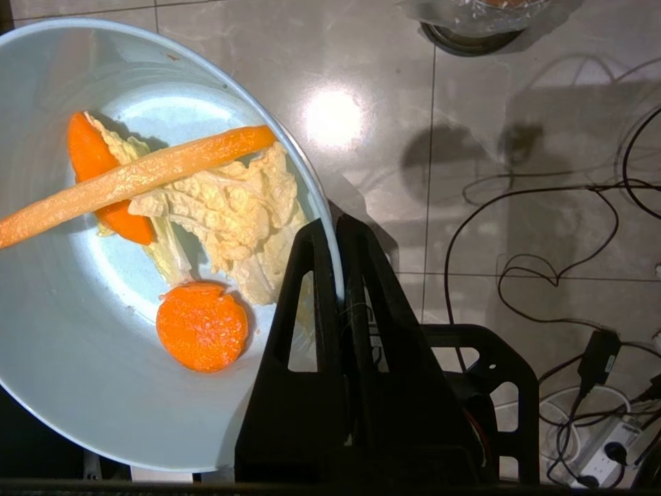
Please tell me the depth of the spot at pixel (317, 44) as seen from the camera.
94.9 centimeters
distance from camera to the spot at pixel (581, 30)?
88.8 centimeters
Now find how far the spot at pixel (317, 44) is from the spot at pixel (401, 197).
37.7 centimeters
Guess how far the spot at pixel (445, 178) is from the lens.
98.6 centimeters
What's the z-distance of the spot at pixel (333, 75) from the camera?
96.1 centimeters
